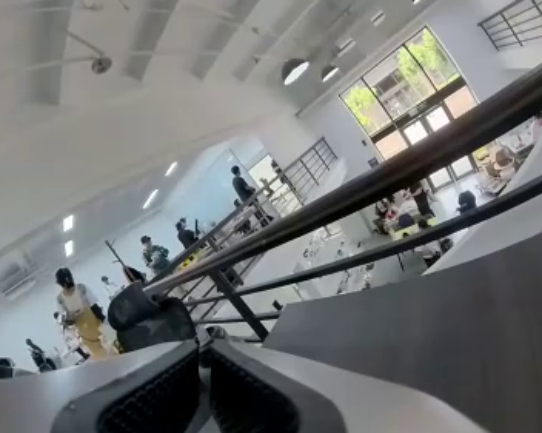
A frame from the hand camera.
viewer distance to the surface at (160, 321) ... 86.9 cm
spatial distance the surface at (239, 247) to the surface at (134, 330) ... 65.9 cm
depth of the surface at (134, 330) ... 89.7 cm
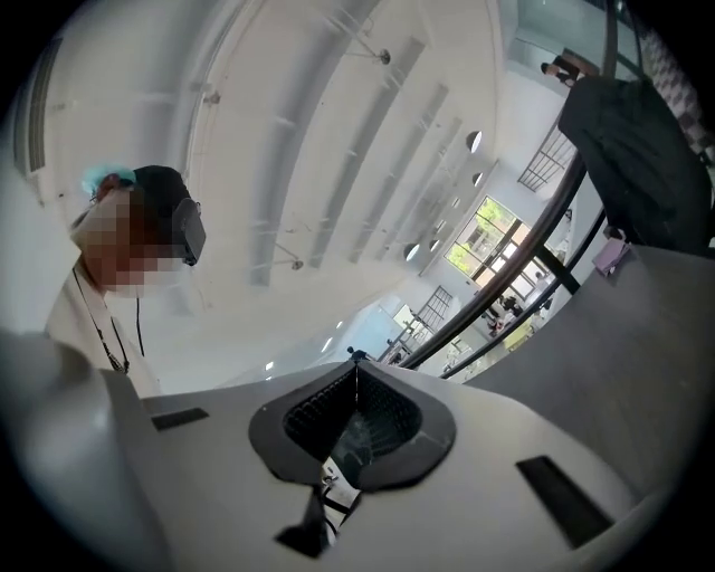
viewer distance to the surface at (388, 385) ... 7.9 cm
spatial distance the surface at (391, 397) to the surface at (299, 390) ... 4.6 cm
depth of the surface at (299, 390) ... 7.3 cm
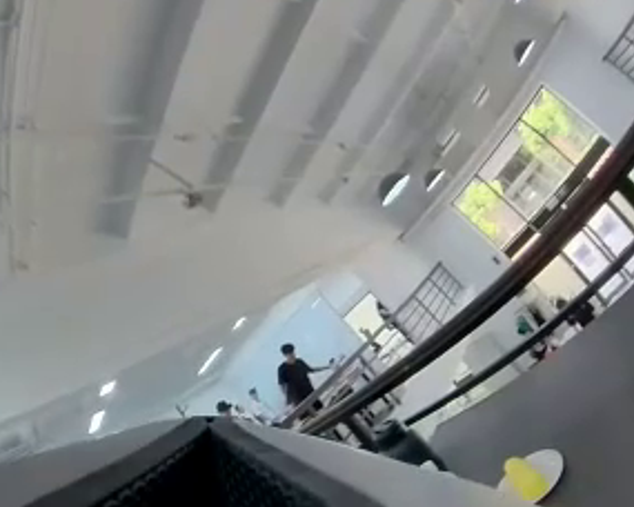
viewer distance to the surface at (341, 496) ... 6.7 cm
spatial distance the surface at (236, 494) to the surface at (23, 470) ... 5.8 cm
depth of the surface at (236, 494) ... 8.1 cm
